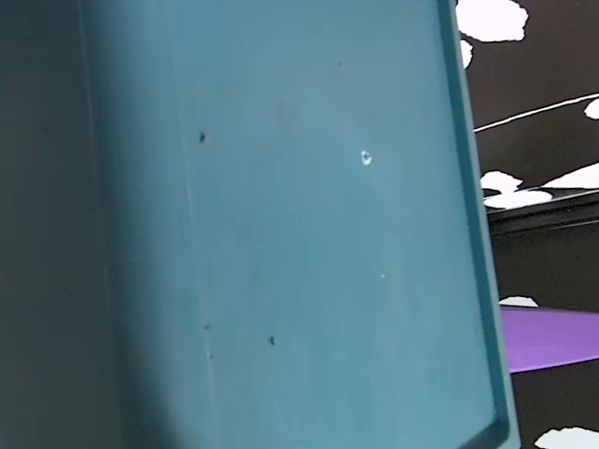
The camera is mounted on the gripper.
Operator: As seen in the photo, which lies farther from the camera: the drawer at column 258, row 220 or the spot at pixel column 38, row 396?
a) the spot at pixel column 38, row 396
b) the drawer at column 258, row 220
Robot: b)
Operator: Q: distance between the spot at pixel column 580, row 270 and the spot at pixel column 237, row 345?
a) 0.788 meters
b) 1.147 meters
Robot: a)
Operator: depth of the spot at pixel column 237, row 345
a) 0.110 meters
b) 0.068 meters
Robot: a)
